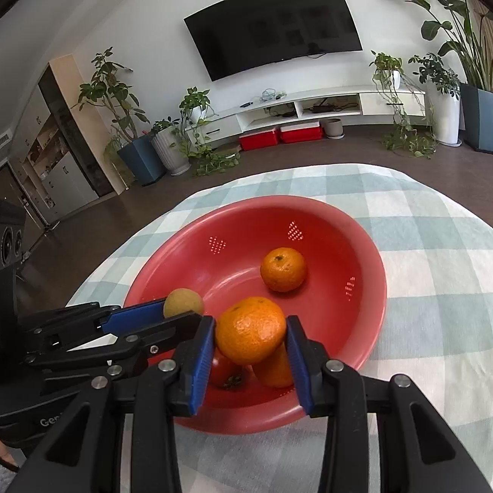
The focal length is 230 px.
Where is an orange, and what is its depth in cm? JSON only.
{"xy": [251, 327], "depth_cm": 10.3}
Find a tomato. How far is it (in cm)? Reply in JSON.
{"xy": [226, 374], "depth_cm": 13.7}
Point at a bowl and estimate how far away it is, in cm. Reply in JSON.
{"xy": [215, 255], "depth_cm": 23.4}
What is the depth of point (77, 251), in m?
1.962
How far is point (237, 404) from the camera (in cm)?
11.9
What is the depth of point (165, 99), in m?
1.812
